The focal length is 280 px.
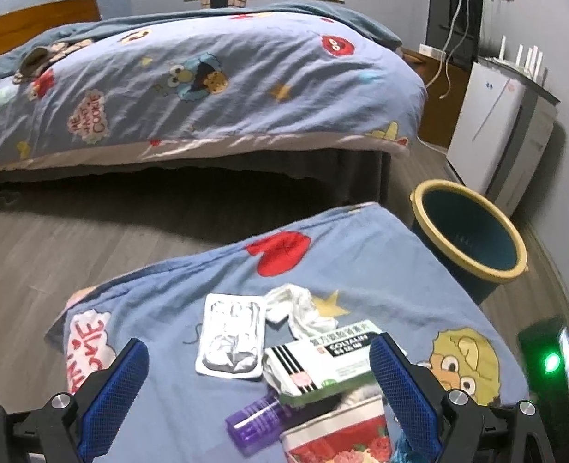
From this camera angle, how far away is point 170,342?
0.270m

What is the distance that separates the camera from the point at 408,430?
69mm

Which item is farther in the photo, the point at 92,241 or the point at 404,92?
the point at 92,241

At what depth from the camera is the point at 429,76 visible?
3.908 ft

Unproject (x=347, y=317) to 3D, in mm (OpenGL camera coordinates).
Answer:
(75, -100, -320)

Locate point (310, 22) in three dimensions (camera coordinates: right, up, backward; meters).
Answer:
(0.075, 0.519, -0.563)

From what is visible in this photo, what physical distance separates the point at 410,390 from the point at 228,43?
680 millimetres

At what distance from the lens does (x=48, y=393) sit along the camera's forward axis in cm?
35.3

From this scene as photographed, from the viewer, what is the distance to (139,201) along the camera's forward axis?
31.95 inches

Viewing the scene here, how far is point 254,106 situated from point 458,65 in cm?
132.3

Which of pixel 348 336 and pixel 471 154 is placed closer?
pixel 348 336

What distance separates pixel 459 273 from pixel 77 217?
1.009 metres

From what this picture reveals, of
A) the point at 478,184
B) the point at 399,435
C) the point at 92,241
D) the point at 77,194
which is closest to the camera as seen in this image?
the point at 399,435

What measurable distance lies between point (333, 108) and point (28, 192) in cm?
121.1

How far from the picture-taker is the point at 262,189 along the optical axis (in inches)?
34.97

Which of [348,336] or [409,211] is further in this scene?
[409,211]

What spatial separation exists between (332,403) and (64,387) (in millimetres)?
527

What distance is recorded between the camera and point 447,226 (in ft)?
1.886

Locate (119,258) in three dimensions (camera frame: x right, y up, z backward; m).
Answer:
(-0.421, -0.063, -0.641)

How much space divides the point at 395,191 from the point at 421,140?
0.702 meters

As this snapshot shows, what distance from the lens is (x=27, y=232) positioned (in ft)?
2.224

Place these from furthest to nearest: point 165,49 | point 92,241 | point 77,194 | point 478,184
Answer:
point 478,184 → point 77,194 → point 92,241 → point 165,49

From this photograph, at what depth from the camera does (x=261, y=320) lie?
0.965 feet
